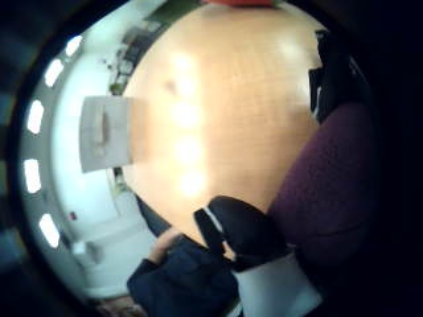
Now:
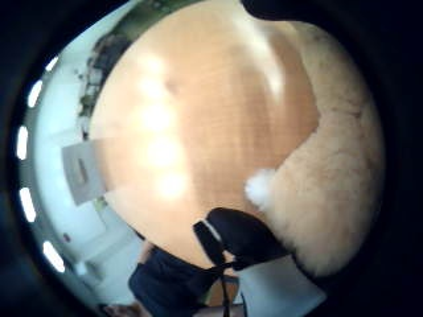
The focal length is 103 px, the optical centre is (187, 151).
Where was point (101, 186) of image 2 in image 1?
[127, 158]
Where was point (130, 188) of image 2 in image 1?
[214, 130]
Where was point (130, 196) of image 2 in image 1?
[204, 152]
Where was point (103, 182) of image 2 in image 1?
[132, 153]
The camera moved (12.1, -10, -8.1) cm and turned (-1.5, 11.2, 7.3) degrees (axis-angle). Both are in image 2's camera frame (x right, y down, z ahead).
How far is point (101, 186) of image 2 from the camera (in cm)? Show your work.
In image 1: (127, 158)
Lens distortion: too large to triangulate
Depth ≈ 31.0 cm
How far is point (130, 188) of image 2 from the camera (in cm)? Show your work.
In image 1: (214, 130)
Lens distortion: too large to triangulate
Depth ≈ 18.3 cm
